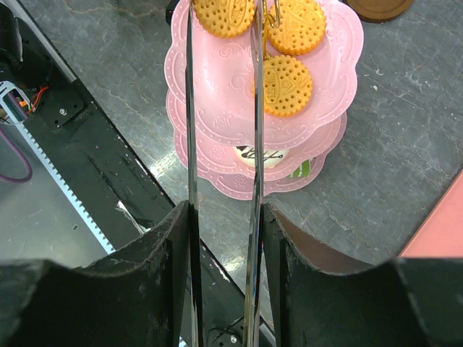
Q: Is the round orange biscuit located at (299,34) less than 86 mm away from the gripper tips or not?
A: No.
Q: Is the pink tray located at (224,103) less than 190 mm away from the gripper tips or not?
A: Yes.
